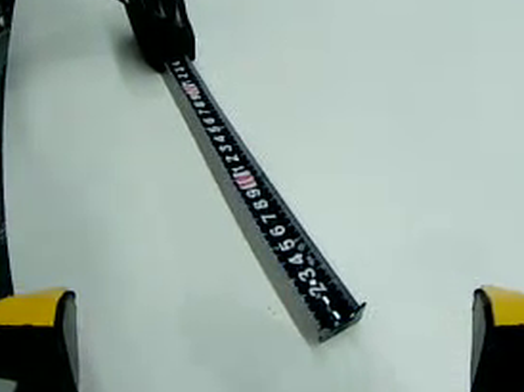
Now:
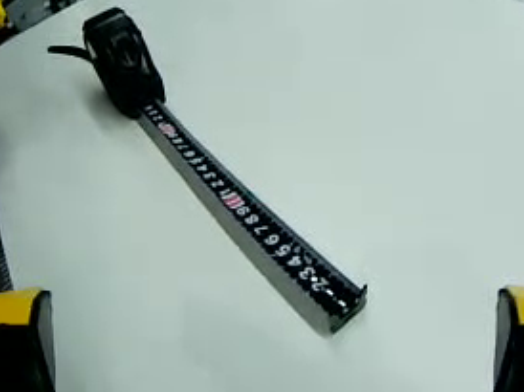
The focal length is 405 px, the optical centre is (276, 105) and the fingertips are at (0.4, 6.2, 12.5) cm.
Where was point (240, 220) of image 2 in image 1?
[248, 204]
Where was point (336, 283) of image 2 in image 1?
[334, 291]
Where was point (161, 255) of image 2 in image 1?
[162, 225]
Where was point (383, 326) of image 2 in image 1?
[374, 344]
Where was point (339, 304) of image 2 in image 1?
[333, 316]
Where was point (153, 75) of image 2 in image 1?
[186, 30]
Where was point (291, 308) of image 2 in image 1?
[284, 310]
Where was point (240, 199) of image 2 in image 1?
[252, 180]
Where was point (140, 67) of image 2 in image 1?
[173, 20]
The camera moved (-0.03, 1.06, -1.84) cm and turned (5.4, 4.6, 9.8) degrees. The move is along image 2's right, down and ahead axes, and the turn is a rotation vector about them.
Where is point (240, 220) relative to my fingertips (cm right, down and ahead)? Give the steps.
In image 1: (248, 204)
Lens distortion: too large to triangulate
Depth: about 23.4 cm
Right of the camera: about -2.2 cm
Down from the camera: about 6.9 cm
Offset = (right, down, depth) - fingertips = (-2.2, 6.9, 23.4) - (0.4, 6.2, 12.5) = (-2.6, 0.7, 10.9) cm
Between the fingers? no
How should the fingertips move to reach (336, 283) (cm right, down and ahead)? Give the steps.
In image 1: (334, 291)
Lens distortion: large, but it mostly cancels out here
Corrected for the turn = (334, 291) rotated by (-5.4, -4.6, -9.8) degrees = (338, 326)
Disparity in y = 326 - 283 = 43 px
Pixels from centre = 326 - 105 = 221 px
Depth = (focal length * move down - pixels from centre * move ahead) / disparity = (405 * 1.06 - 221 * (-1.84)) / 43 = (429.3 - (-406.64)) / 43 = 835.94 / 43 = 19.4 cm
Right of the camera: about 3.1 cm
Down from the camera: about 9.2 cm
Offset = (right, down, depth) - fingertips = (3.1, 9.2, 19.4) - (0.4, 6.2, 12.5) = (2.7, 3.0, 6.9) cm
Between the fingers? no
